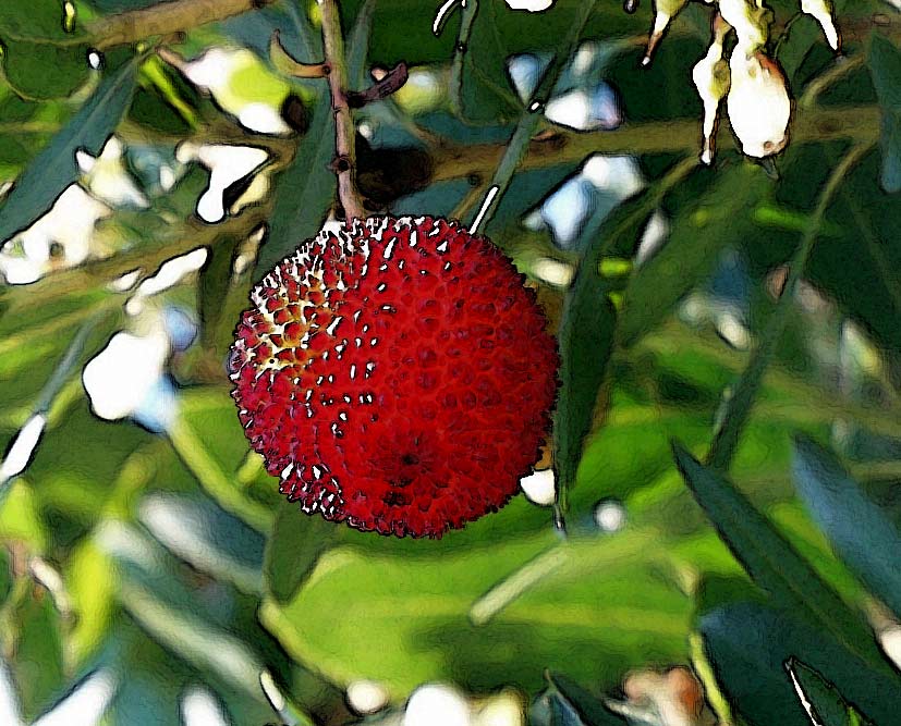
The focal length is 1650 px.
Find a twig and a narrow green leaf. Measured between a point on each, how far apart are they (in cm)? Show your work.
Twig: pixel (647, 142), depth ≈ 13.0 cm
Narrow green leaf: pixel (580, 370), depth ≈ 11.4 cm
Gap across the image ≈ 1.9 cm
Depth gap = 13.0 − 11.4 = 1.6 cm
Distance = √(gap across the image² + depth gap²) = √(1.9² + 1.6²) = 2.5 cm
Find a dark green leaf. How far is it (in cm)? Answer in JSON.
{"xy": [774, 560], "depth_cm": 11.0}
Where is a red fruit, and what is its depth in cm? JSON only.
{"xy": [394, 376], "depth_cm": 10.1}
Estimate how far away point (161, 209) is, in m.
0.157
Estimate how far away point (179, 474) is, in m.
0.170
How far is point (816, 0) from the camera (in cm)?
8.5
